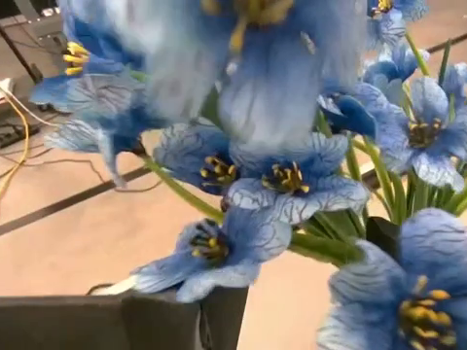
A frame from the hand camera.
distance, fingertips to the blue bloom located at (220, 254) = 4 cm.
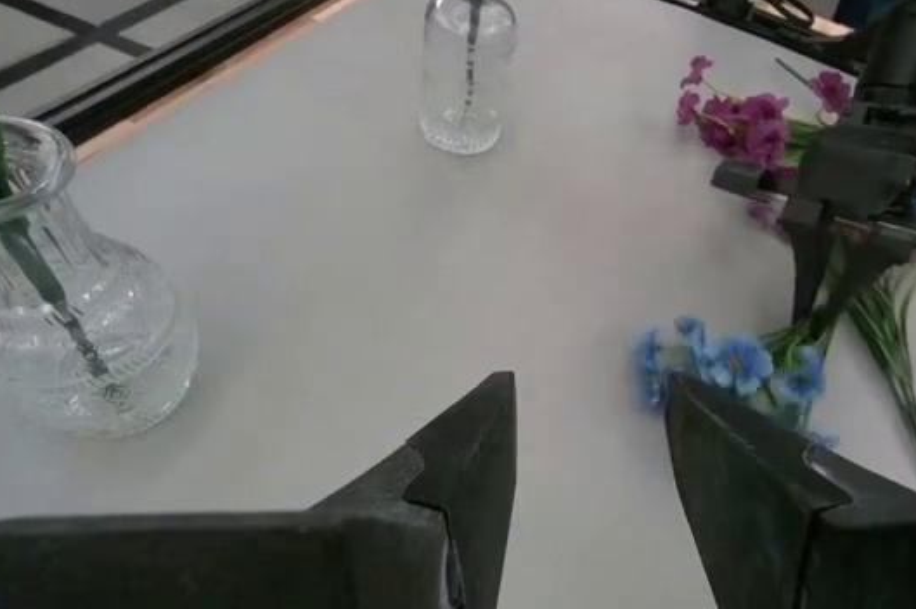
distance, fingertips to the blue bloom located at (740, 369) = 24 cm.
